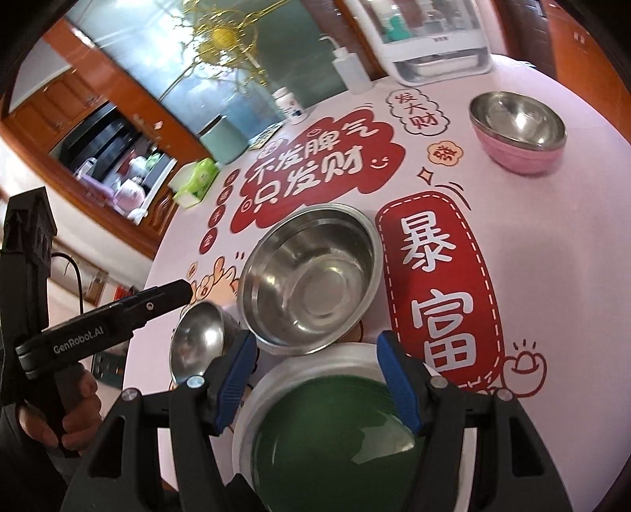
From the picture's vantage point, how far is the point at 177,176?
56.7 centimetres

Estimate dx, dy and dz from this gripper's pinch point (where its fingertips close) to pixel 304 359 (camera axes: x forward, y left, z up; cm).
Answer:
(7.7, 1.2, -4.3)

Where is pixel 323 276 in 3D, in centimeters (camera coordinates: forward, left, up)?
(26.2, -0.7, -0.5)

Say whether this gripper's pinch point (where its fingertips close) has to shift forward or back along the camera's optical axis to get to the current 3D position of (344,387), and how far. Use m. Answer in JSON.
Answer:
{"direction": "forward", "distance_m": 0.034}

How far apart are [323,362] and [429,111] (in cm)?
41.3

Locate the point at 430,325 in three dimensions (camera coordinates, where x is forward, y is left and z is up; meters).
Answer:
(0.183, -0.095, -0.046)

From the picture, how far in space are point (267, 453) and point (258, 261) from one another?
0.199 meters

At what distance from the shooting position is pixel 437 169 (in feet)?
0.824

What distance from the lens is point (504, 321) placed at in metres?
0.148

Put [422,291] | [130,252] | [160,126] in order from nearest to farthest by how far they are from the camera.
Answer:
[422,291] → [160,126] → [130,252]

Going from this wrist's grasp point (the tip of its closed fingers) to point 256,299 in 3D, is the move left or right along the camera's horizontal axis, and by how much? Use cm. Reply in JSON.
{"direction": "left", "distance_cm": 6.5}

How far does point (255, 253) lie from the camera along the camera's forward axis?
259 mm

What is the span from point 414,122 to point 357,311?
1.100 feet

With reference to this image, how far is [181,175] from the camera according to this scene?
57.5 centimetres

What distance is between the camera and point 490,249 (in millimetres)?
180

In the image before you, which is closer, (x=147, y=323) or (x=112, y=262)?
(x=147, y=323)

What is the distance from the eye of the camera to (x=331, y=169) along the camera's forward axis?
1.155ft

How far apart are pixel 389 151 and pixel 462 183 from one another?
128 millimetres

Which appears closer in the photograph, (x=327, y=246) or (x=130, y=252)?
(x=327, y=246)

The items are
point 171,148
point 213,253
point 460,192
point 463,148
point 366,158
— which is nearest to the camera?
point 460,192

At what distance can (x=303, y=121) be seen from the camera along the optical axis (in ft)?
1.703

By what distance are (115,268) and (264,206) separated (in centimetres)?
160.3

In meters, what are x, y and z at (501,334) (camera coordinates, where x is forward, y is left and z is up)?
(0.146, -0.147, -0.050)

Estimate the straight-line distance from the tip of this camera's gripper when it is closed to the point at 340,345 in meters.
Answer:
0.075

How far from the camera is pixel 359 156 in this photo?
1.102ft

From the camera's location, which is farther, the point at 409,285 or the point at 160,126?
the point at 160,126

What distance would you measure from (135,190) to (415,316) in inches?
67.93
